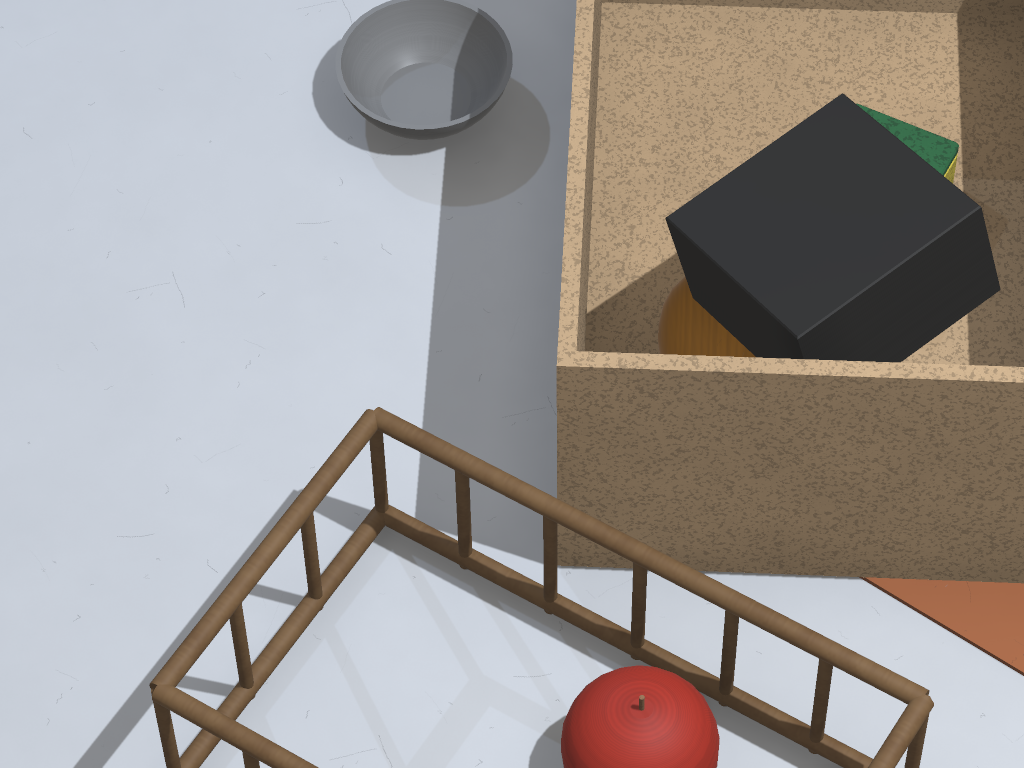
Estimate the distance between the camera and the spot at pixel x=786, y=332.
5.0 feet
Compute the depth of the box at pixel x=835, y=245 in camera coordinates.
5.0 feet
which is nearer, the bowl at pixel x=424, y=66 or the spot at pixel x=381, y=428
The spot at pixel x=381, y=428
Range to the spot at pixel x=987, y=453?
5.0 feet
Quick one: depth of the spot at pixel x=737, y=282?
5.0 feet
